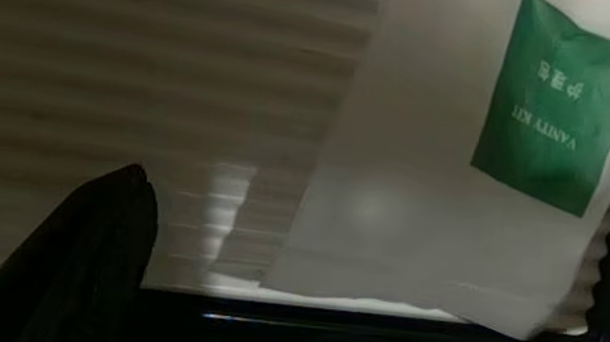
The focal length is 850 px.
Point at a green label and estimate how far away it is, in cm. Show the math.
Pixel: (576, 79)
Edges: (510, 186), (590, 31)
Size in pixels = √((590 - 510)² + (186 - 31)²) = 174 px
Actual size ≈ 3.1 cm
Distance = focal length × actual size / size in pixels = 850 × 3.1 / 174 = 15.1 cm
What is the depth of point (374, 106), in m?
0.143
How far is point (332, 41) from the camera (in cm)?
14.1
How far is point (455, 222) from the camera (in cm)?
15.3
